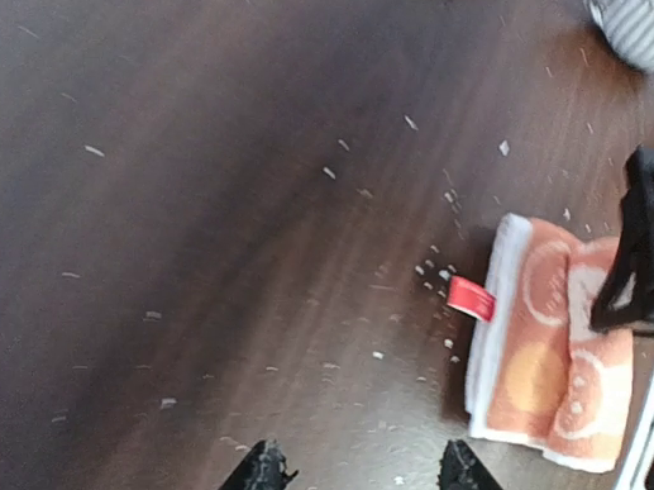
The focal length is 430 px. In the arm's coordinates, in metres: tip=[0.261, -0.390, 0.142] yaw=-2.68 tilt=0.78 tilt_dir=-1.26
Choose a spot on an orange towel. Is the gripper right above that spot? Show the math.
Orange towel: at (549, 381)
Spot straight below the gripper: (325, 421)
Error right in the picture ≈ 0.127 m
Error up in the picture ≈ 0.017 m
Picture right, in the arm's axes = (cos(yaw), sin(yaw)) = (cos(-2.68), sin(-2.68)) = (-0.895, -0.445)
Picture up, in the arm's axes = (-sin(yaw), cos(yaw)) = (0.445, -0.895)
Move = error right × picture right + error up × picture up = 0.127 × (-0.895, -0.445) + 0.017 × (0.445, -0.895) = (-0.106, -0.072) m
Goal = tip + move = (0.261, -0.390) + (-0.106, -0.072) = (0.155, -0.462) m
Distance to move = √((-0.106)² + (-0.072)²) = 0.128 m
Lined up (within 0.02 m)? 0.128 ≥ 0.02, so no
